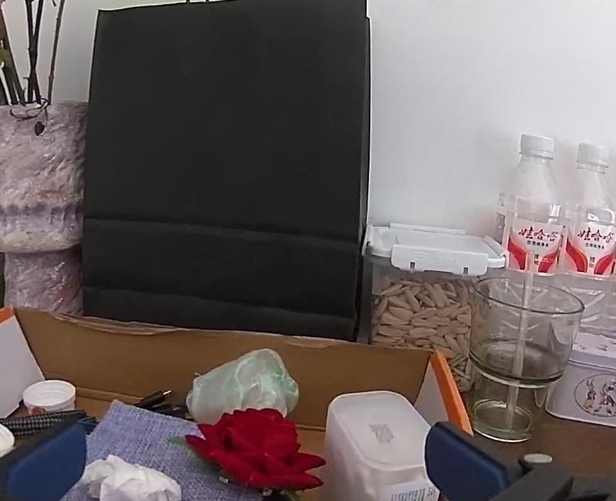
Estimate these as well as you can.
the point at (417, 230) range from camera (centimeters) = 48.6
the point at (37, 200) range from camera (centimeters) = 44.8
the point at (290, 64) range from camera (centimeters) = 39.7
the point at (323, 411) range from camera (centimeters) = 35.7
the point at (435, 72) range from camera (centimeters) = 48.4
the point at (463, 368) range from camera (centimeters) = 42.1
